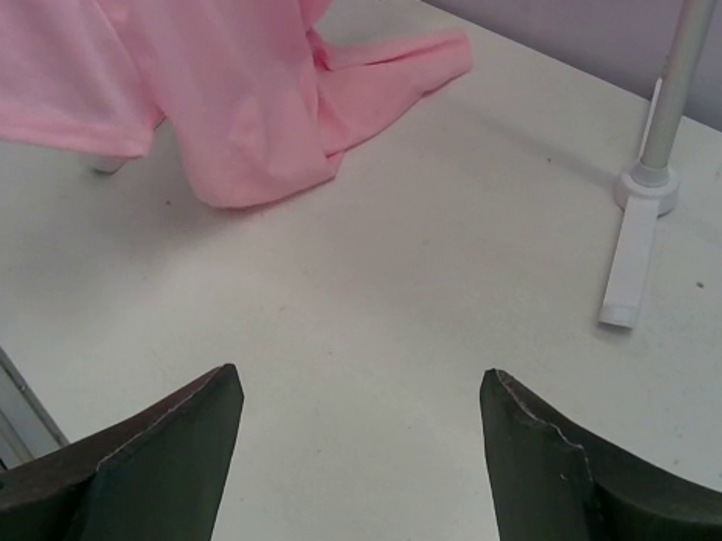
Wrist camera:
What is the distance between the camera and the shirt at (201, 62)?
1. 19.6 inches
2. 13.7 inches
1. 19.6 inches
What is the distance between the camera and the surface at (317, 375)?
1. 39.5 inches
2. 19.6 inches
2. 19.6 inches
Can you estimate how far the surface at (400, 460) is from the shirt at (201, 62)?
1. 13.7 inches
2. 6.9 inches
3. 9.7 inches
1. 13.7 inches
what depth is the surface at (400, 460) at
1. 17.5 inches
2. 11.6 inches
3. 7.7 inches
1. 17.5 inches
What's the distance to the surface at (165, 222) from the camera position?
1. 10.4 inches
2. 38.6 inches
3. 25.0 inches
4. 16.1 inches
3. 25.0 inches
